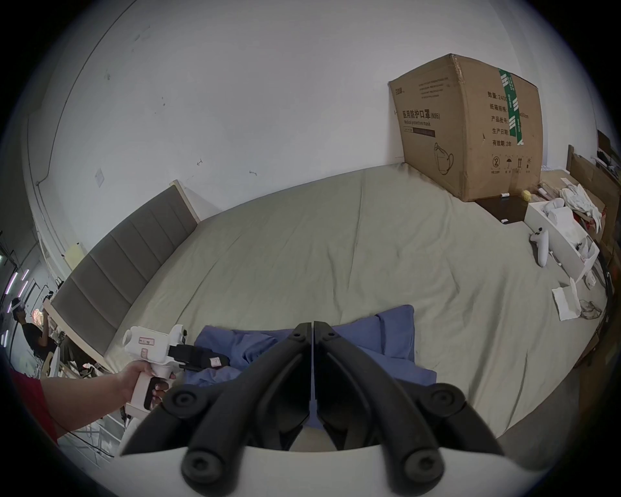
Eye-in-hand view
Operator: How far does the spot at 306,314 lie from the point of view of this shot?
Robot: about 345 millimeters
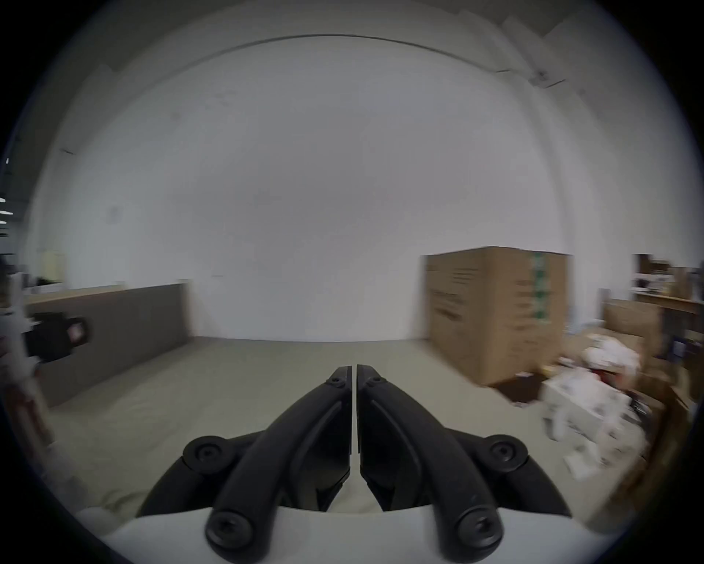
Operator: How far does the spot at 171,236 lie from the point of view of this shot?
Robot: about 1060 millimeters
